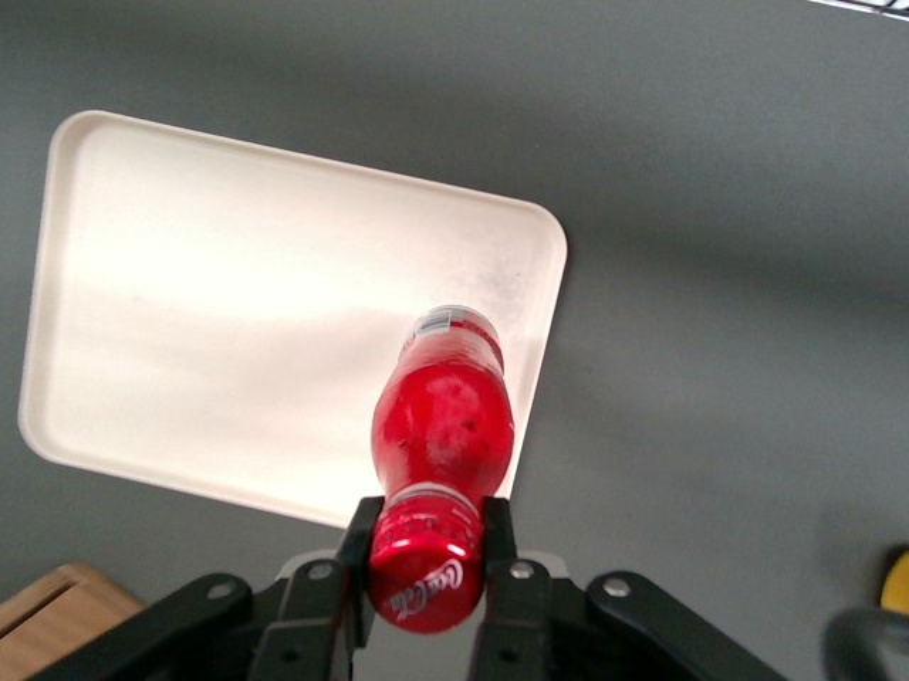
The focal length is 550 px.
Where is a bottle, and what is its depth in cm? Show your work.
Pixel: (443, 424)
Edges: (375, 467), (505, 470)
Apparent span = √((505 - 375)² + (470 - 467)²) = 130 px
Physical span ≈ 4.1 cm
Distance = focal length × physical span / apparent span = 550 × 4.1 / 130 = 17.3 cm
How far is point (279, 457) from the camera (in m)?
0.42
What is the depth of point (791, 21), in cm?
38.1
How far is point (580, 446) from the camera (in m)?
0.42
